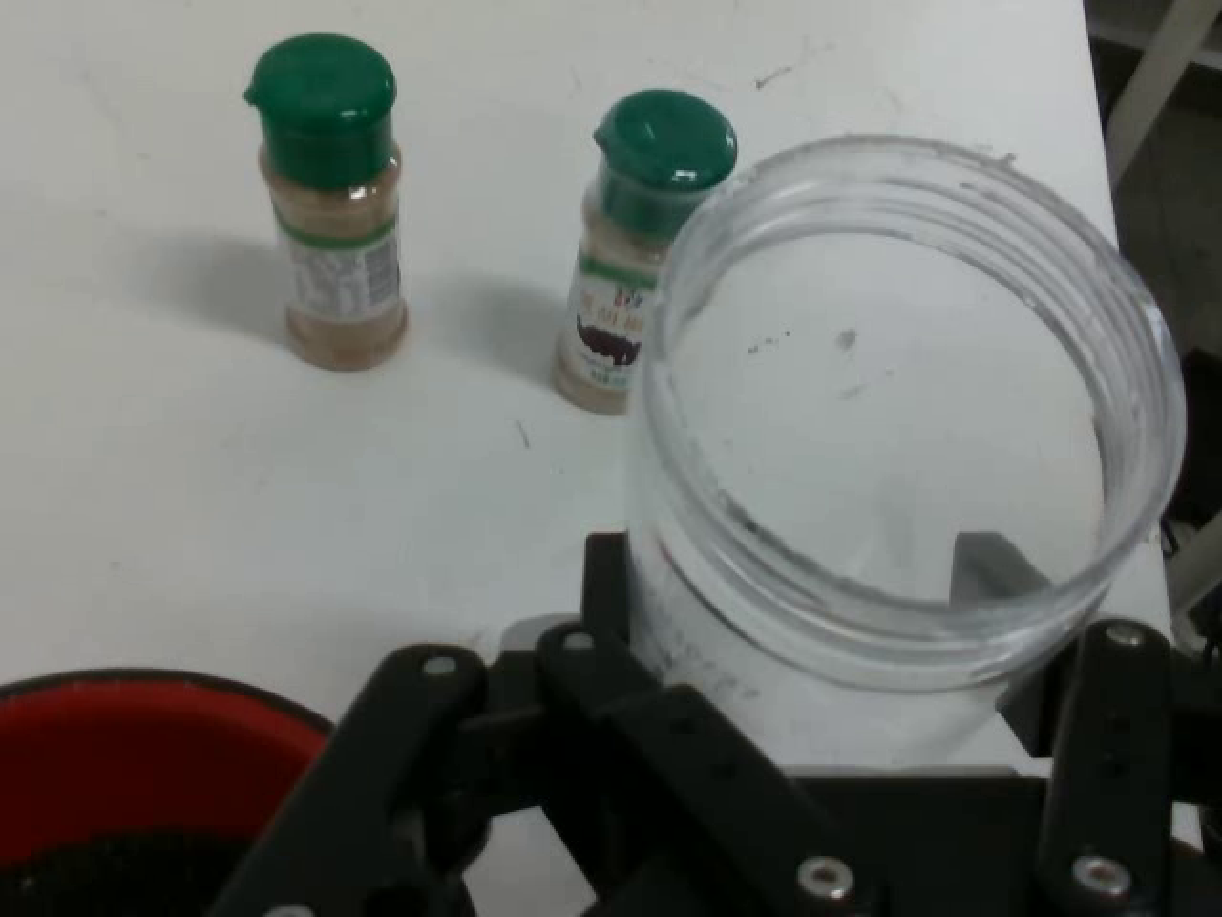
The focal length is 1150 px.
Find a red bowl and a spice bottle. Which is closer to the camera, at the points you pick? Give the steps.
Red bowl: pixel (107, 753), depth ≈ 25.0 cm
Spice bottle: pixel (319, 90), depth ≈ 29.5 cm
Depths: 25.0 < 29.5
Answer: red bowl
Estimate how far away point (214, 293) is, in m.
0.382
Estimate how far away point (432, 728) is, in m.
0.126
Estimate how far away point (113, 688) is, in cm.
24.4
